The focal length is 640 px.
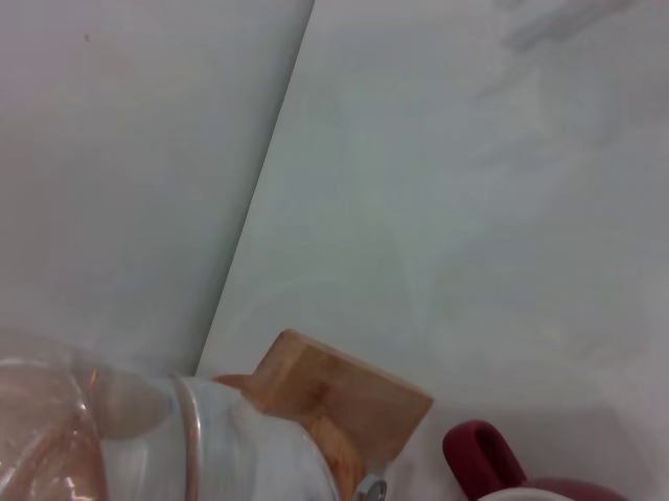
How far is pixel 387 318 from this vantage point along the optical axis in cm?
38.4

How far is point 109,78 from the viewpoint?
37.8 cm

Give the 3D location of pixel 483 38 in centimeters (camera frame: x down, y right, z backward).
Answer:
(-14.0, 10.1, -41.7)

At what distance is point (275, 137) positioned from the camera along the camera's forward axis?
48.6 centimetres

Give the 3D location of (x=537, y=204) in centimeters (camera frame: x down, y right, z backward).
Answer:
(-2.8, 11.8, -35.8)

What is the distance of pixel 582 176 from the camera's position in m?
0.35

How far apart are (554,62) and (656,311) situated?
0.534 feet

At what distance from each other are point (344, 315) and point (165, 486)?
0.681 feet

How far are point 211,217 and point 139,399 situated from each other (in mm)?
241

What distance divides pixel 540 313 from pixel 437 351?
2.36 inches

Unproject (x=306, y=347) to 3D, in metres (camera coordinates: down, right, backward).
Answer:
(0.036, -0.008, -0.245)

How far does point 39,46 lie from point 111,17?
51 millimetres

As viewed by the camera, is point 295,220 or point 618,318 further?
point 295,220

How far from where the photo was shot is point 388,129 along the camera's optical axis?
0.43m

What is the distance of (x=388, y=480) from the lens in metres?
0.35

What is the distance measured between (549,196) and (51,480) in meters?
0.28

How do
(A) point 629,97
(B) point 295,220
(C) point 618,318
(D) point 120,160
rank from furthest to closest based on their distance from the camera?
1. (B) point 295,220
2. (D) point 120,160
3. (A) point 629,97
4. (C) point 618,318

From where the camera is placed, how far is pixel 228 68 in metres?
0.45

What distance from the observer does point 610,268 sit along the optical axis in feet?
1.07

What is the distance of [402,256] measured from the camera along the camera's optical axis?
393mm

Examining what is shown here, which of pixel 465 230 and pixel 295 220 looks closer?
pixel 465 230

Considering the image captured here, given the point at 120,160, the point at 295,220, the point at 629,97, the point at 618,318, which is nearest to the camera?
the point at 618,318

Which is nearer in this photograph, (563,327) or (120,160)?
(563,327)
